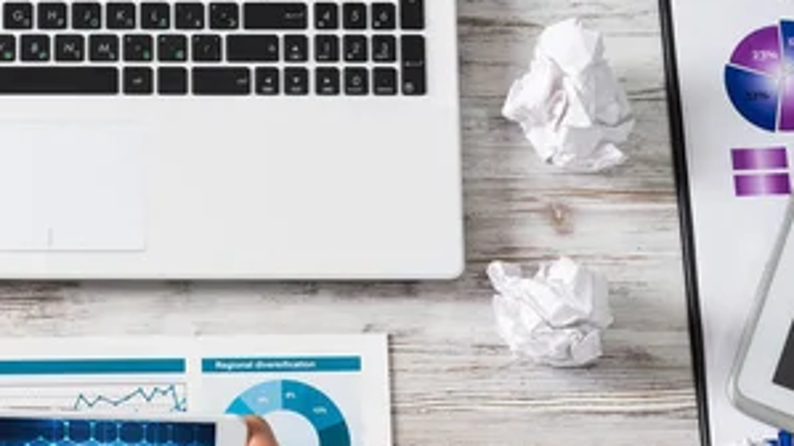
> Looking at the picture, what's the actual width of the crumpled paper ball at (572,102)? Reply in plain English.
Just about 0.2 ft.
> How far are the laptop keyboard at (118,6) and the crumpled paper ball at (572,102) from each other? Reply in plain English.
Close to 0.8 ft.
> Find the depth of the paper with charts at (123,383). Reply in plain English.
I'd say 4.4 ft.
